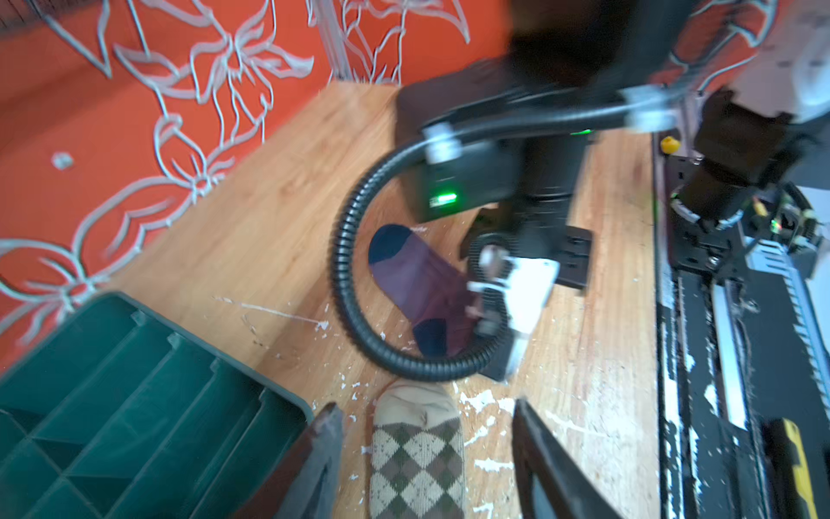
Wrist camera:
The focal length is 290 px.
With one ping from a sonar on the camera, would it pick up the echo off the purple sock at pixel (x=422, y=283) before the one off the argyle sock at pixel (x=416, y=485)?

no

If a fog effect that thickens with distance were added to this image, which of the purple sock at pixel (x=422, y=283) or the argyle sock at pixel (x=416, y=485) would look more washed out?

the purple sock

